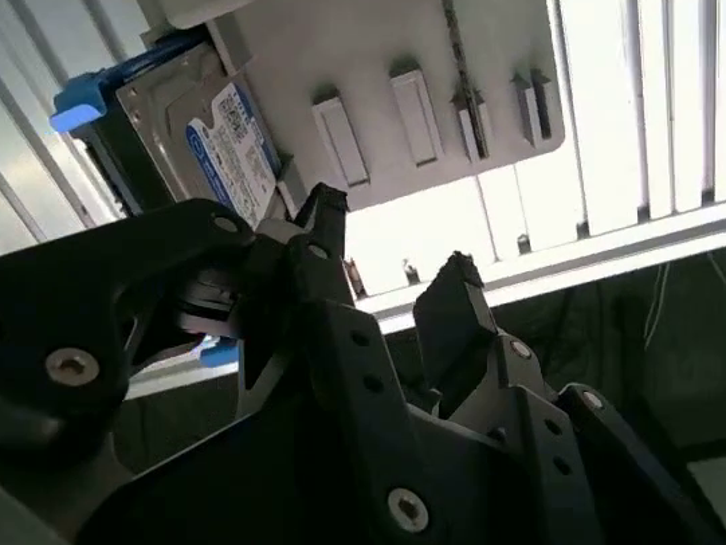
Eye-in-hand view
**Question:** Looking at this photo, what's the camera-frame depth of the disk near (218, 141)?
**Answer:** 23.4 centimetres.

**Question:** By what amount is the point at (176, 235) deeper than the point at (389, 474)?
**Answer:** 2.9 centimetres.

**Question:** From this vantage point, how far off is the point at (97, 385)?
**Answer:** 6.3 centimetres.

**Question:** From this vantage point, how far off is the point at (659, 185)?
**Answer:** 34.5 centimetres.

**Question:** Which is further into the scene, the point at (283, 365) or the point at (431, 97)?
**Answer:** The point at (431, 97).

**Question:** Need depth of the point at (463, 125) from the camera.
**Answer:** 29.6 centimetres.

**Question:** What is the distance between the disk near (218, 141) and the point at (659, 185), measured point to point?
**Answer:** 27.9 centimetres.

